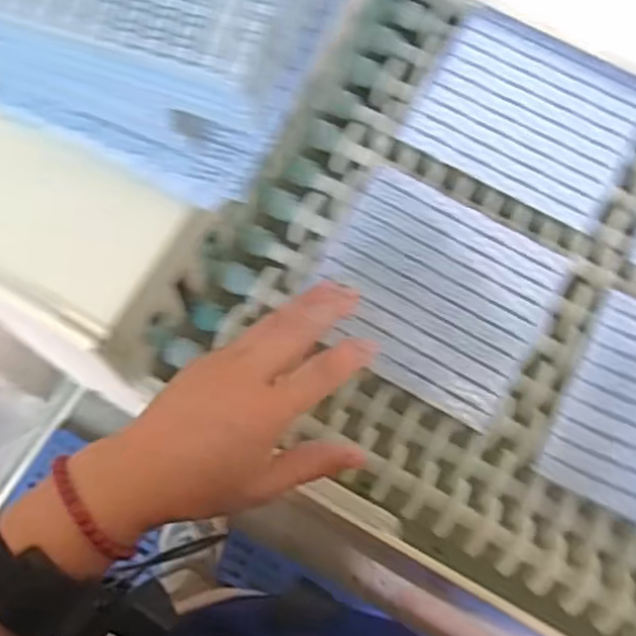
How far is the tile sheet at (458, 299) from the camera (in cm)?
53.5
